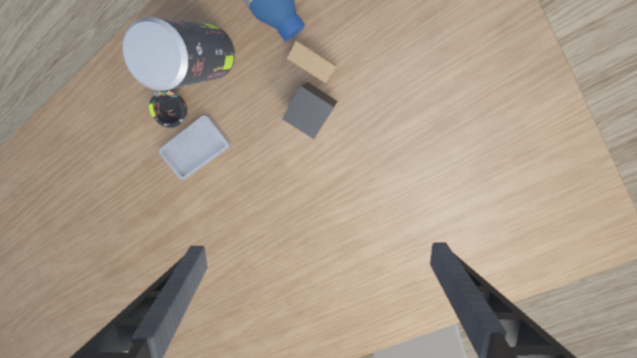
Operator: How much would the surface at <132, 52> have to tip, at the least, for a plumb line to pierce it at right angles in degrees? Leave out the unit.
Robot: 0
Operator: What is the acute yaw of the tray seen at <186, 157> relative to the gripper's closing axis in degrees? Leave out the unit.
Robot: 35
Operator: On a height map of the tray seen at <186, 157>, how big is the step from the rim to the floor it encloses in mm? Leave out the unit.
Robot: 8
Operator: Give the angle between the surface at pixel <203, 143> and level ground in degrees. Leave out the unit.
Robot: 0
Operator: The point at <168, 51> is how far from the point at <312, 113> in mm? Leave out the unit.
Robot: 159
